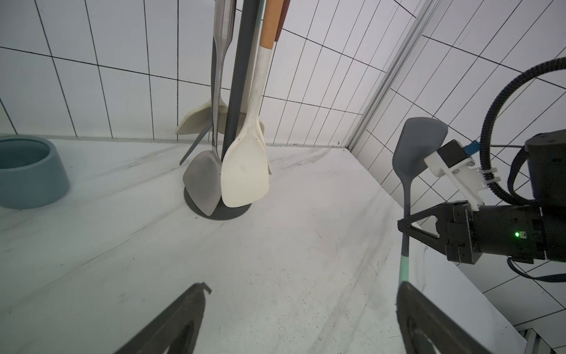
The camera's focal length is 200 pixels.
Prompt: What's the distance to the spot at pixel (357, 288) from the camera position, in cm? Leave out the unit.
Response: 38.9

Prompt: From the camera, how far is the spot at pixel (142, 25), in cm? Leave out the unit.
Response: 36.6

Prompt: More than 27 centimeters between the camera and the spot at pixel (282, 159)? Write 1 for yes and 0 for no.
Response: 1

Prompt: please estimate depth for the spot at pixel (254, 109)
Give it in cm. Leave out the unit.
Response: 28.8

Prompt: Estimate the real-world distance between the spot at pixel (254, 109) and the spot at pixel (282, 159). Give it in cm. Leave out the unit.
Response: 32.6

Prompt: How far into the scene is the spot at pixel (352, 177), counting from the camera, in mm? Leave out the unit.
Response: 687

